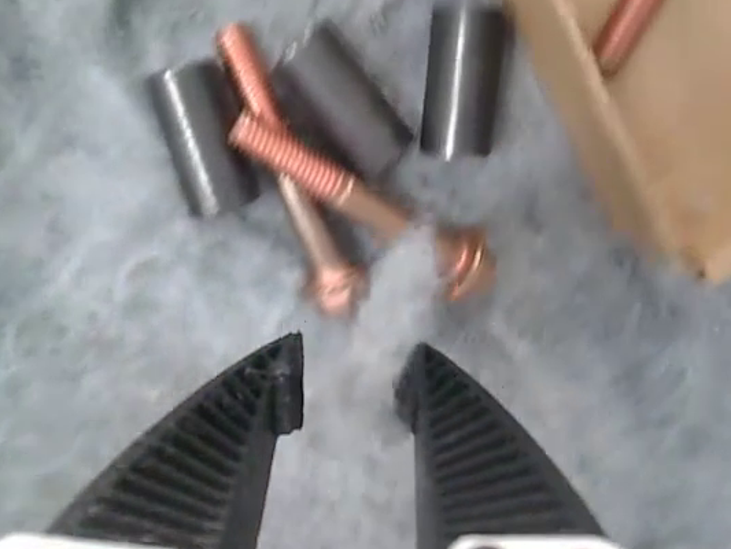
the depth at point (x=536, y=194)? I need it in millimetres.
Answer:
171 mm
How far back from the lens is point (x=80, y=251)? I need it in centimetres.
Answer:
16.4 cm
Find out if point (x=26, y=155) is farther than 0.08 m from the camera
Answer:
yes
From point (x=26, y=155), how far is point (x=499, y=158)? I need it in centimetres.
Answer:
12.4 cm
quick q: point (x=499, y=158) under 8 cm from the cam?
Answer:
no
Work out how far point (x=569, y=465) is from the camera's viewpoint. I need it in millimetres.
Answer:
192 mm
